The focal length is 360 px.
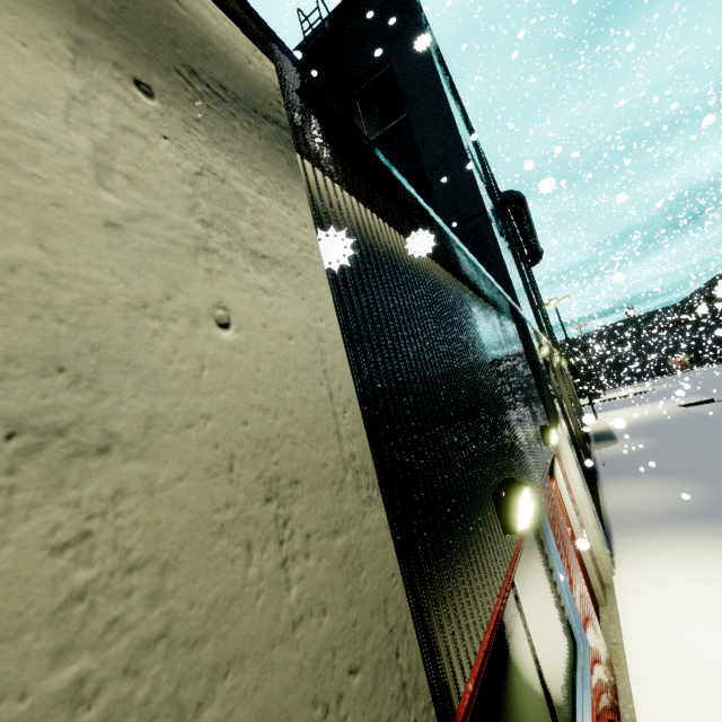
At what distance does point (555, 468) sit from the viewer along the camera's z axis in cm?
629

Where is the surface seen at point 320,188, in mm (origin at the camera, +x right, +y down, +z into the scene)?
(-196, -842, 1768)

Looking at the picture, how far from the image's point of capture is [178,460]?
56 centimetres

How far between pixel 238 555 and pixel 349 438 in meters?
0.42

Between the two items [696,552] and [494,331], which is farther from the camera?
[696,552]

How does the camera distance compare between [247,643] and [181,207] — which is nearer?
[247,643]

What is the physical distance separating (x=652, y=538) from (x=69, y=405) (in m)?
10.1

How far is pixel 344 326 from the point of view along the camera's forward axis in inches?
60.9

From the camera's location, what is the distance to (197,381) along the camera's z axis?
2.06 ft

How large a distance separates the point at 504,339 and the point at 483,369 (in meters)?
2.21

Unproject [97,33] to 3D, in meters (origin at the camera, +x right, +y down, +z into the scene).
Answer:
(-0.50, -0.62, 0.68)

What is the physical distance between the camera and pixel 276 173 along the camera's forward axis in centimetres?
106

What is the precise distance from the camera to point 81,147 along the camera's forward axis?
1.92 ft

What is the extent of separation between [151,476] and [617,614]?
7.64 meters

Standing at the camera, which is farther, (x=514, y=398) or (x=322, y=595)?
(x=514, y=398)

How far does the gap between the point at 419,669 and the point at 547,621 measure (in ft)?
10.3

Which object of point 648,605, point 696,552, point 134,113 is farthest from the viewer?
point 696,552

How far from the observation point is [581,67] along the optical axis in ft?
46.9

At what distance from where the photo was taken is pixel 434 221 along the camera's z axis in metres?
2.59

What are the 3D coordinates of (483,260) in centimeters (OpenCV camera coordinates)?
(264, -218, 778)

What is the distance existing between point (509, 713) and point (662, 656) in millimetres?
4125

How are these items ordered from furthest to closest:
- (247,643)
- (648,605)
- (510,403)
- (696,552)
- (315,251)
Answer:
(696,552), (648,605), (510,403), (315,251), (247,643)

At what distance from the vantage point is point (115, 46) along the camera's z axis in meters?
0.71
